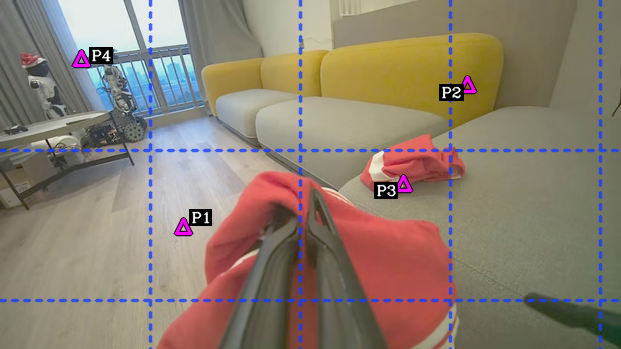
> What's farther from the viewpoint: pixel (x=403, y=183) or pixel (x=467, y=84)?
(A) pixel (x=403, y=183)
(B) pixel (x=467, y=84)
B
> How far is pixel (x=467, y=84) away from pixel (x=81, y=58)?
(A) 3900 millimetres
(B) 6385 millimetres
A
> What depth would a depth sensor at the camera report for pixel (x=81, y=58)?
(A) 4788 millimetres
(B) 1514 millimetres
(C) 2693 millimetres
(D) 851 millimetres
C
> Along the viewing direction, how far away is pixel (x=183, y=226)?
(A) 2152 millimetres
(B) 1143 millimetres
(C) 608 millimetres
B
